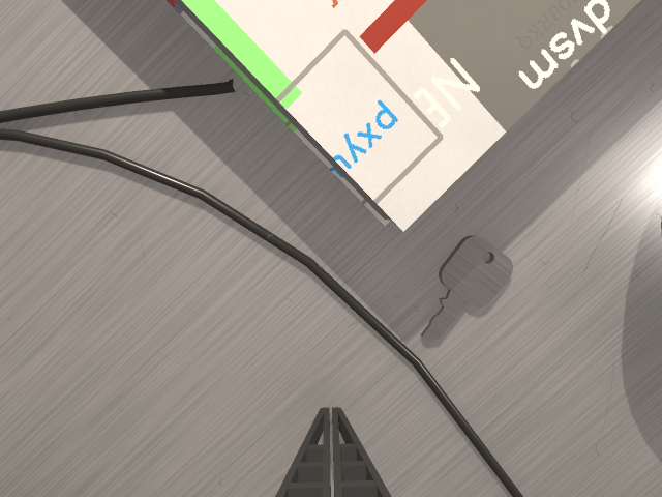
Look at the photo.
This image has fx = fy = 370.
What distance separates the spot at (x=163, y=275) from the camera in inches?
4.8
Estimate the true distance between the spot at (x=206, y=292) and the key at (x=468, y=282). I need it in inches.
3.5
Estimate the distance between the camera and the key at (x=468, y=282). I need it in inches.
4.8
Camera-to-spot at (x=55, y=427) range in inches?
5.0
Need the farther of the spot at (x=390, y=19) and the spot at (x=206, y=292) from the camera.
spot at (x=206, y=292)
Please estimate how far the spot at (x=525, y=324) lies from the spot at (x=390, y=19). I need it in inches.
4.2
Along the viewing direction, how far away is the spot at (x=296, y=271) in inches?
4.9
